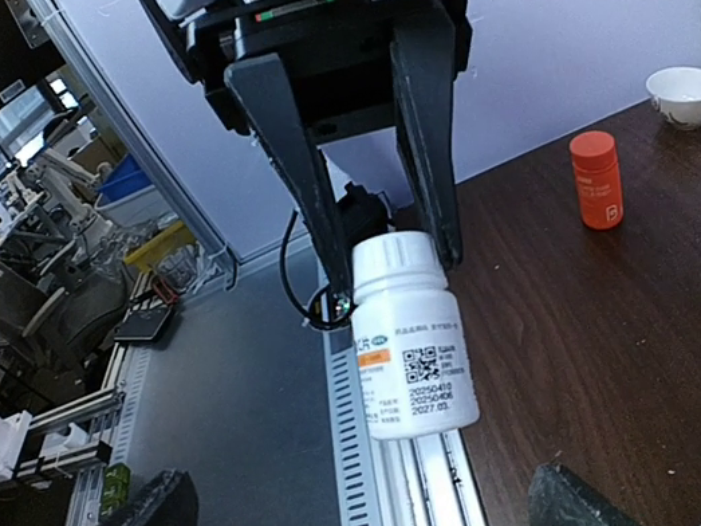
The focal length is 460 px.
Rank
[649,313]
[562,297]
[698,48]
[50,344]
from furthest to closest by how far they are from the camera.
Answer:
[50,344] → [698,48] → [562,297] → [649,313]

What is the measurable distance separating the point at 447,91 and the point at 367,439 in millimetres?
381

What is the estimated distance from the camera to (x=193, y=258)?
2.762 ft

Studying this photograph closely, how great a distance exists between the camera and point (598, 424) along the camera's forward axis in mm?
337

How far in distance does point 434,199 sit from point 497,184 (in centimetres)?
55.3

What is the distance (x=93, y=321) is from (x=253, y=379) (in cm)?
144.2

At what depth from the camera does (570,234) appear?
504 mm

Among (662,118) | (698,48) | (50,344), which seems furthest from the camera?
(50,344)

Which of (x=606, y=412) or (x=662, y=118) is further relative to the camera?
(x=662, y=118)

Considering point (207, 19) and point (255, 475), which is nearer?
point (207, 19)

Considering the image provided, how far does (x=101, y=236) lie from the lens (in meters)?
1.166

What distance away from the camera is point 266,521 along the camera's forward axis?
40.8cm

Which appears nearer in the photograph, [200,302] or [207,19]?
[207,19]

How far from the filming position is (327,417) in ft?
1.559

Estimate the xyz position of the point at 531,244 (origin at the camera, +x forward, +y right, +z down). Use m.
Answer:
(0.524, 0.220, -0.022)

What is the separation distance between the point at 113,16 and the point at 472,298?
24.41 inches

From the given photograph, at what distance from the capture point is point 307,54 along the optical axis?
0.451ft

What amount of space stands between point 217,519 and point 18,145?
414.3 centimetres

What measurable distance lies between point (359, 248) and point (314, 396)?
40.5 centimetres

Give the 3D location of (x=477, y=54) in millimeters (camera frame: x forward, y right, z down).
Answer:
(620, 192, -314)

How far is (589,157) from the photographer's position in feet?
1.400

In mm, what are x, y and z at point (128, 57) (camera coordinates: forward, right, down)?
(564, -326, -299)

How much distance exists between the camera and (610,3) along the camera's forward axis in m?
0.571
